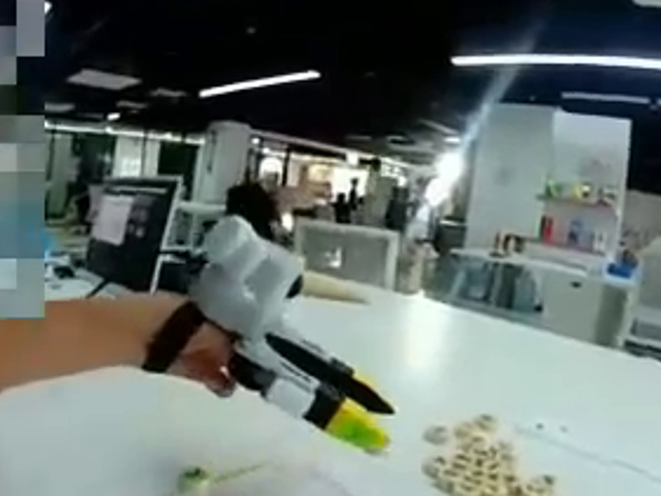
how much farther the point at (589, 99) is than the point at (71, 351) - 446cm
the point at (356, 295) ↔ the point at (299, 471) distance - 88cm
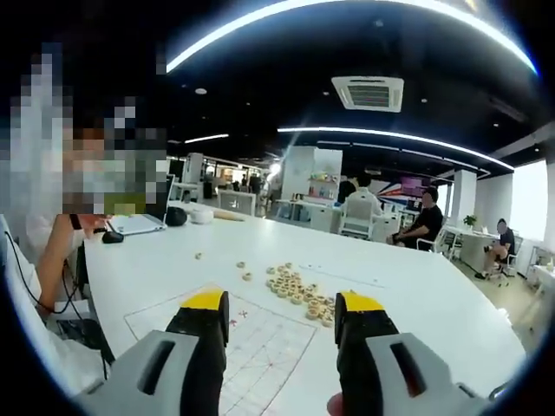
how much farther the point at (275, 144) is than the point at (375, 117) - 253cm
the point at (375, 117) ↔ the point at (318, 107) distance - 114cm
